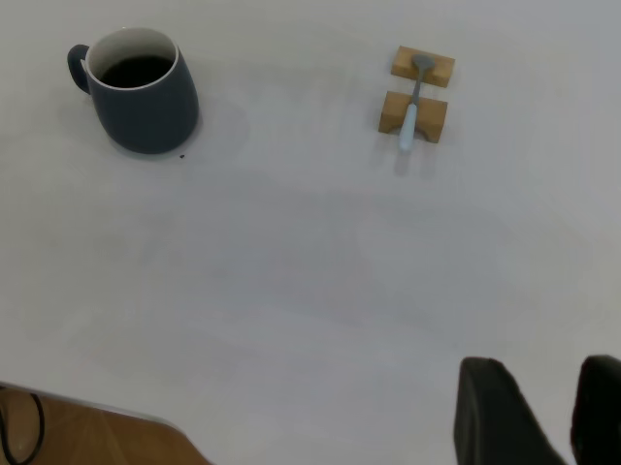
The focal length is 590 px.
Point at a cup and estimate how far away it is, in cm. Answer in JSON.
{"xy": [147, 108], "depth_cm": 51.0}
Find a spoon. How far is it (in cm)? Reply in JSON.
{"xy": [410, 114], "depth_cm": 54.9}
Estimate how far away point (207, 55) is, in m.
0.618
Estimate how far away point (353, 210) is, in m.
0.538
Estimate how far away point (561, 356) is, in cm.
48.1
